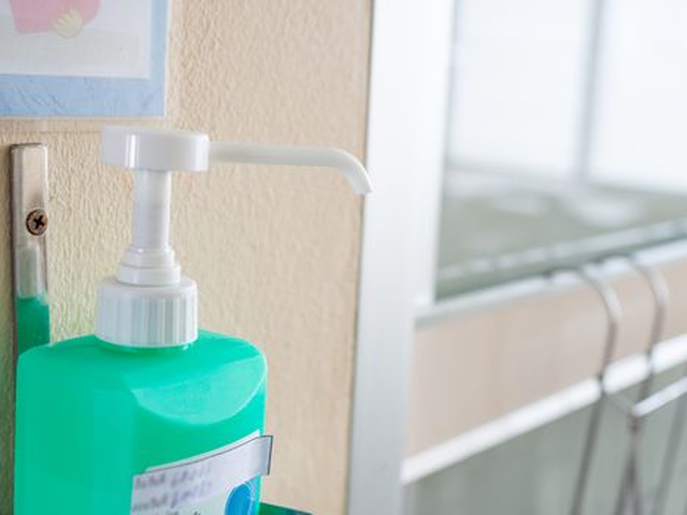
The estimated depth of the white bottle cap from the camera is 524 millimeters.
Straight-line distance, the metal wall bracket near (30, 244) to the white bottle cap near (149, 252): 51 millimeters.
